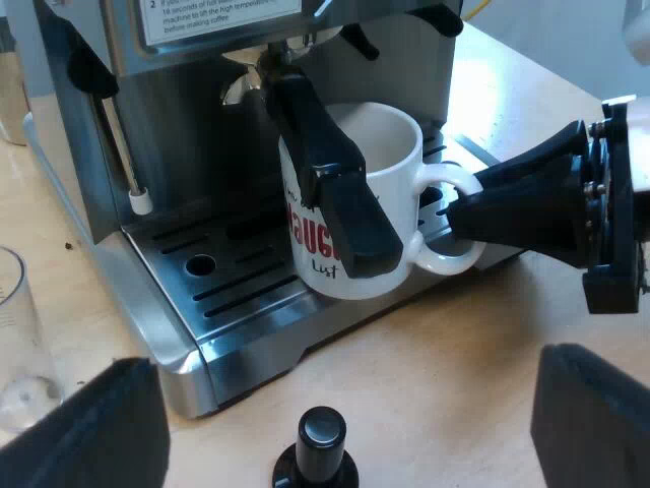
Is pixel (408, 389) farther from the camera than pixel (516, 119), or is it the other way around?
Pixel (516, 119).
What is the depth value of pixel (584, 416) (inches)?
3.9 inches.
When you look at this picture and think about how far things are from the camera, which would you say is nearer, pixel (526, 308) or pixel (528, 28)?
Pixel (526, 308).
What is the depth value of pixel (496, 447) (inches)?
15.2 inches.
